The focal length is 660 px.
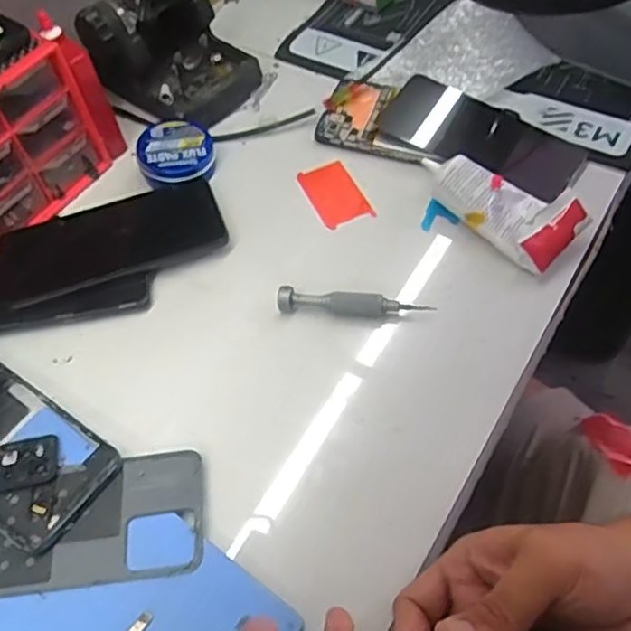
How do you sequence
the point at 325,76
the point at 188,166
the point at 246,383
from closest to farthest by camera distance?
the point at 246,383, the point at 188,166, the point at 325,76

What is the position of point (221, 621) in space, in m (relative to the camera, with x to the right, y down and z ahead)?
(-0.051, 0.166, 0.356)

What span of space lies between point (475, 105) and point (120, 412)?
38.3 centimetres

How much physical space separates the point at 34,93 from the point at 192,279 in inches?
11.32

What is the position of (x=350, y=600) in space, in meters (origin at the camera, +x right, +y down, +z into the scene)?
(0.019, 0.157, 0.363)

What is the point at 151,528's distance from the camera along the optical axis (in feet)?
1.267

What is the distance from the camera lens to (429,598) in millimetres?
343

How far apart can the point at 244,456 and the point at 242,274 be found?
0.469 ft

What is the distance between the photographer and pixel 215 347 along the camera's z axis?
465 mm

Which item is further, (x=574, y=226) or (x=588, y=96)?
(x=588, y=96)

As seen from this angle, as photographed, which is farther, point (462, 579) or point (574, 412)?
point (574, 412)

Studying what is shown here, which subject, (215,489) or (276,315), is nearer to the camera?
(215,489)

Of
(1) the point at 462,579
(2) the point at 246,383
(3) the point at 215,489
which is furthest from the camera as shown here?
(2) the point at 246,383

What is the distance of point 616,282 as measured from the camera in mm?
1049

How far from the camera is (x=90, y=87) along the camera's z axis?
1.706ft

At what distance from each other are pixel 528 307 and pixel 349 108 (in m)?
0.240

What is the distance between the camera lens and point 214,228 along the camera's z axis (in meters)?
0.499

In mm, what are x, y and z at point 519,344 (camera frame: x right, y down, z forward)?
(138, 20, 446)

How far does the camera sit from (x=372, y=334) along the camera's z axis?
45.5cm

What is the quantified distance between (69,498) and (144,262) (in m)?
0.181

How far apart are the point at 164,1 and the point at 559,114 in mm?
358

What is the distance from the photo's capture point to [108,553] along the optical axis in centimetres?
38.0

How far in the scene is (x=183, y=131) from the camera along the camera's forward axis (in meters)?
0.551
